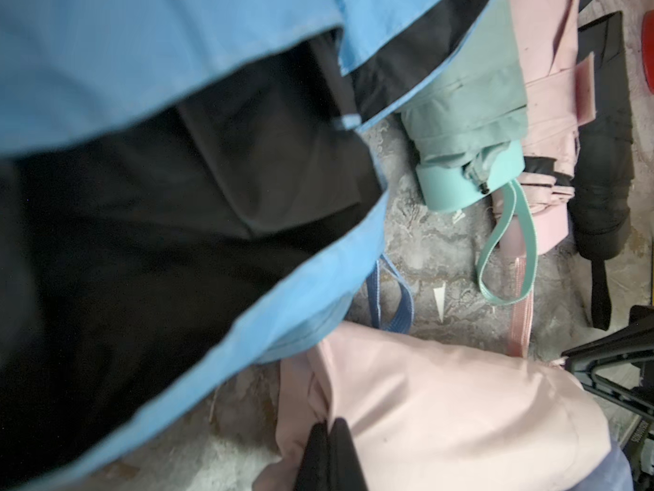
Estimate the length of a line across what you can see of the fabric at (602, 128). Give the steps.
Physical size ≈ 22.3 cm
Endpoints: (595, 327), (607, 15)
Apparent size = √((607 - 595)² + (327 - 15)²) = 312 px
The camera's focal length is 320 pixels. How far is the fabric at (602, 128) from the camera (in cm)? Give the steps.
Depth = focal length × physical size / apparent size = 320 × 22.3 / 312 = 22.9 cm
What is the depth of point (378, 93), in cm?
10.8
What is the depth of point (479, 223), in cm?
19.2
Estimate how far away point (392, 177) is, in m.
0.152
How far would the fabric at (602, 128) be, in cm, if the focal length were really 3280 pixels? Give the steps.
Depth = focal length × physical size / apparent size = 3280 × 22.3 / 312 = 234.4 cm
